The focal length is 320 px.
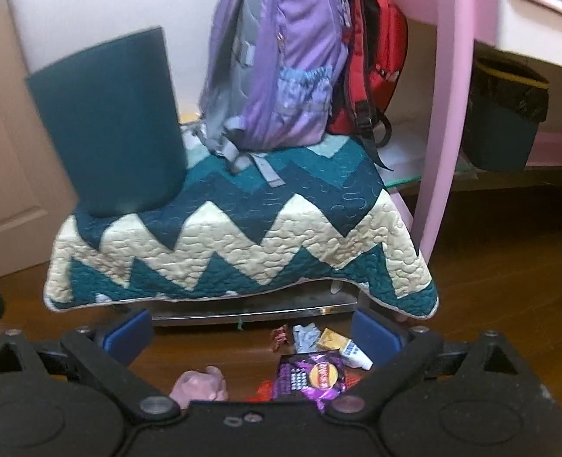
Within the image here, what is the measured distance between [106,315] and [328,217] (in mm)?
713

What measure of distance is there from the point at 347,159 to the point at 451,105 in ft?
0.800

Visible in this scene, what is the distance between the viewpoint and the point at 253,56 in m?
0.509

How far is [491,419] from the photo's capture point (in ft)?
0.147

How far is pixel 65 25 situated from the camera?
62.4cm

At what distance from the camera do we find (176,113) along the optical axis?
1.752 ft

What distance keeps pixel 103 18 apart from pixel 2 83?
1.154ft

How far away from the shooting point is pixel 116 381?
5.9cm

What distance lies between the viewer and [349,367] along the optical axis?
0.664 meters

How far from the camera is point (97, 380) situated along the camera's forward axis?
0.058 m

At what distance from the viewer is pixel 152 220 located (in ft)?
1.661

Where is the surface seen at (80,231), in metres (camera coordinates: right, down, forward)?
(-0.360, 0.004, 0.503)

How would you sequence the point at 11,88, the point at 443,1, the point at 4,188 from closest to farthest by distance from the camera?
the point at 443,1 < the point at 11,88 < the point at 4,188

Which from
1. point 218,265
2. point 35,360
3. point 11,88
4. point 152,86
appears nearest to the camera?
point 35,360

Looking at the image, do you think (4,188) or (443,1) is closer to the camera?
(443,1)

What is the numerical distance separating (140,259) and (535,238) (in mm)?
1225

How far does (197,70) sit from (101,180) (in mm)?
491

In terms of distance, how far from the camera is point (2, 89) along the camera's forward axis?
1.980 ft

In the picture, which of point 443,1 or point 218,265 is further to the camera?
point 218,265

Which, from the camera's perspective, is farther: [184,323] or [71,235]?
[184,323]

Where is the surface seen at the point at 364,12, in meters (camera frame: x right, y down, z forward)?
(0.175, -0.430, 0.529)

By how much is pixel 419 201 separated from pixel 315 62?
316 mm

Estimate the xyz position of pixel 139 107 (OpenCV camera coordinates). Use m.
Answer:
(-0.202, -0.177, 0.415)
